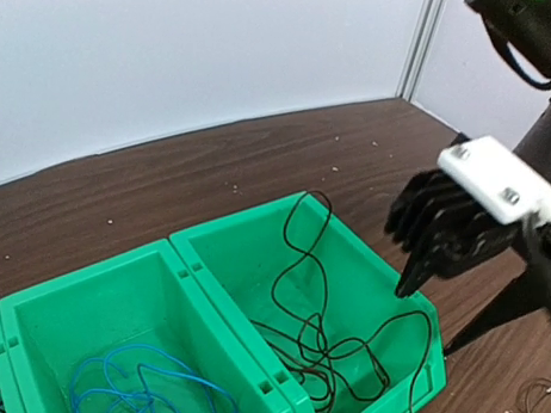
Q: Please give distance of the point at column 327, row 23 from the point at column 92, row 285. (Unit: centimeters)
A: 54.6 centimeters.
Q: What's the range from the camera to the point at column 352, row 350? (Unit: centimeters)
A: 29.8 centimeters.
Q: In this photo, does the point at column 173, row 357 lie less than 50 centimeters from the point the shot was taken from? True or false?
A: True.
